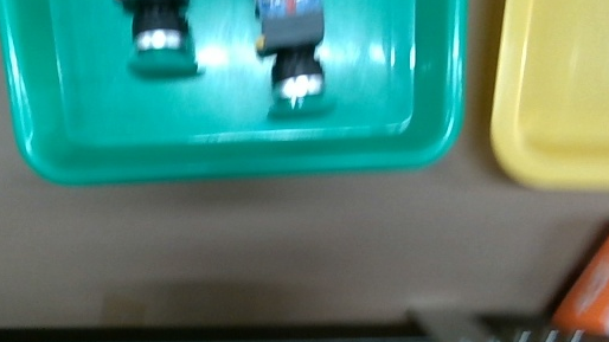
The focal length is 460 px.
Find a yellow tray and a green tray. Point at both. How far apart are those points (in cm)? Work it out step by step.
Yellow tray: at (564, 110), depth ≈ 27.3 cm
Green tray: at (94, 122), depth ≈ 27.8 cm
Offset in the image plane ≈ 28.4 cm
Depth offset = 27.8 − 27.3 = 0.5 cm
Total distance = √(offset in the image plane² + depth offset²) = √(28.4² + 0.5²) = 28.4 cm
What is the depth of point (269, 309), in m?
0.302
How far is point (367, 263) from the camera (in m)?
0.295
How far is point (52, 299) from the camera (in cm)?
30.2
